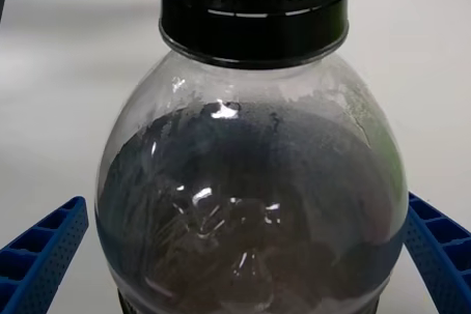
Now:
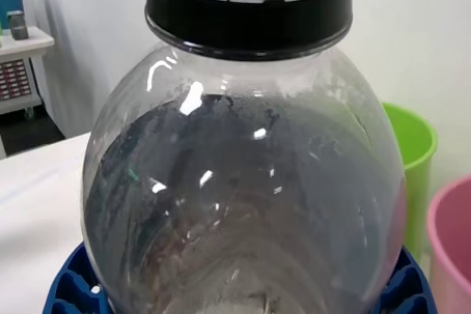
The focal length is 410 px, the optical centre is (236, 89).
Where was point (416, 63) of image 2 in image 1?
out of view
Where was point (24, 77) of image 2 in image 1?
out of view
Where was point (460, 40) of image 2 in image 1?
out of view
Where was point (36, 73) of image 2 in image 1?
out of view
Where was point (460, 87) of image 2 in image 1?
out of view
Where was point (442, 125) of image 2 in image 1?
out of view
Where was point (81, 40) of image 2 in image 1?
out of view
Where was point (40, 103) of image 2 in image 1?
out of view
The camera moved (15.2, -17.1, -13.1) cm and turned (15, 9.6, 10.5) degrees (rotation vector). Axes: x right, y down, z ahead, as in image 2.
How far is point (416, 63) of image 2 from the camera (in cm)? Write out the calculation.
Same point in image 1: out of view, so can't triangulate
Estimated depth ≈ 47.4 cm
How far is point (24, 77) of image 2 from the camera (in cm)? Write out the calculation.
Same point in image 1: out of view, so can't triangulate
Estimated depth ≈ 313.0 cm
